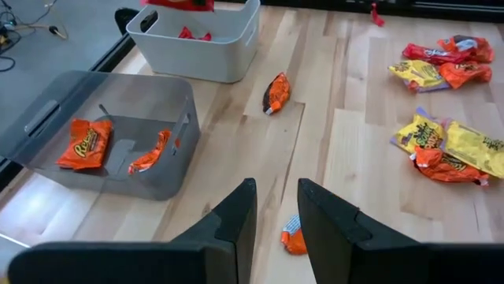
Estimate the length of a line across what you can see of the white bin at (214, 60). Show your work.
Physical span ≈ 19.6 cm
Opposite edges: (138, 46), (257, 40)
Span in the image = √((257 - 138)² + (46 - 40)²) = 119 px
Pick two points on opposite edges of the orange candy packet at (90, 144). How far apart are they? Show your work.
Physical span ≈ 5.1 cm
Opposite edges: (70, 139), (105, 149)
Span in the image = √((105 - 70)² + (149 - 139)²) = 36 px
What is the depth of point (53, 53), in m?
2.074
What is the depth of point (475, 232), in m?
0.266
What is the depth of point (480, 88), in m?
0.382
